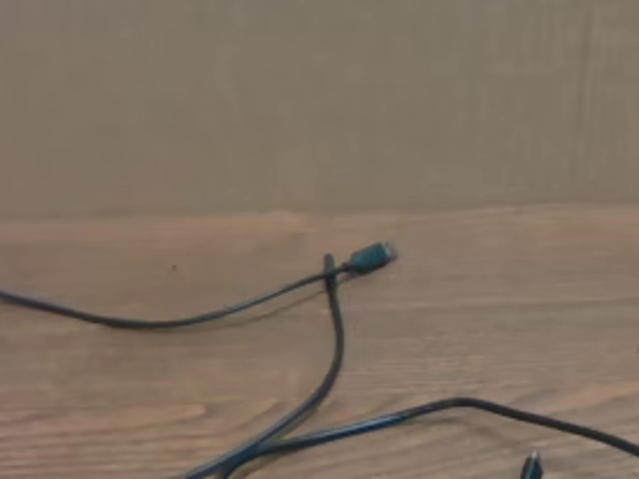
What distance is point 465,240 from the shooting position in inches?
21.93

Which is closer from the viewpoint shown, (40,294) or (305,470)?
(305,470)

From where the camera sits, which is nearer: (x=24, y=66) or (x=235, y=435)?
(x=235, y=435)

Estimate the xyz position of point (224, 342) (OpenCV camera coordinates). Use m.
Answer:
(-0.053, 0.061, 0.458)

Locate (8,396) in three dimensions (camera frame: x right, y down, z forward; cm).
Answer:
(-15.9, 8.3, 43.1)

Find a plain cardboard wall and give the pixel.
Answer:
(440, 47)

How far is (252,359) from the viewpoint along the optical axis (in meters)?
0.440

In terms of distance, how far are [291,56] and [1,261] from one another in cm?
24.9

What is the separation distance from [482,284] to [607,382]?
128 millimetres

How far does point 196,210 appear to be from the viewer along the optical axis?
640 mm

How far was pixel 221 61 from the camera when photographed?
59.1 centimetres

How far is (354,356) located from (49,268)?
245 millimetres

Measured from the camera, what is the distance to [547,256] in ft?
1.718

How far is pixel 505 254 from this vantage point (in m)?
0.533

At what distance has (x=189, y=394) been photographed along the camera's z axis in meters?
0.416

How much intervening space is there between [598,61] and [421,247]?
0.655ft

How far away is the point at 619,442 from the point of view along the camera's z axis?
33.4cm

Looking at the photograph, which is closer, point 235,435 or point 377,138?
point 235,435
